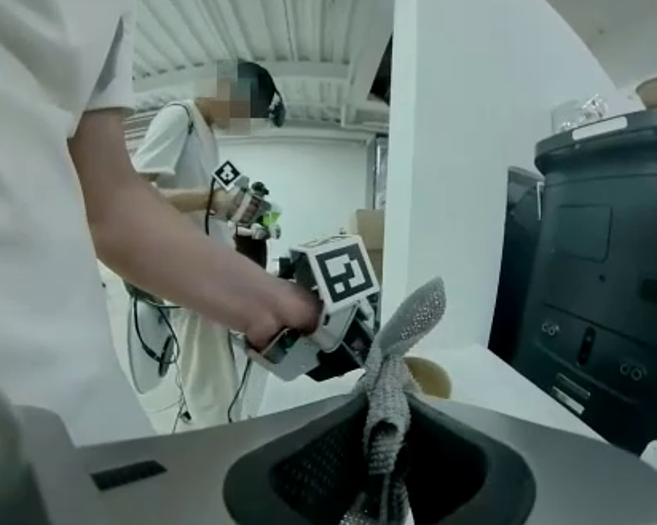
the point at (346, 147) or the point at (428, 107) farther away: point at (346, 147)
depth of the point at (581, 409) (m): 0.285
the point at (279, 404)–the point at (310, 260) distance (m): 0.281
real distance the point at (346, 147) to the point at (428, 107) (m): 3.298
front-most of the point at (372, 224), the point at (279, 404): point at (279, 404)
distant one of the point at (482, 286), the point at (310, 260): point at (482, 286)
